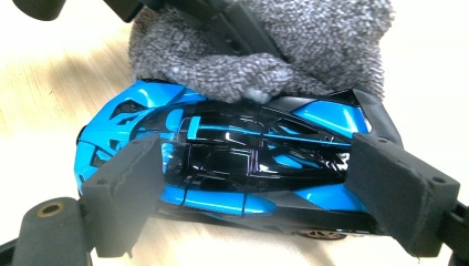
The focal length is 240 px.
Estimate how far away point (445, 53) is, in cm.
18.2
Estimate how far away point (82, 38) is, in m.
0.185
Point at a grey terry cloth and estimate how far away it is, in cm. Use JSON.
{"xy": [326, 32], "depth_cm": 10.5}
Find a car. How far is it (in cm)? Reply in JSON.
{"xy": [254, 156], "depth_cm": 9.2}
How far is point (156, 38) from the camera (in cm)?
11.9
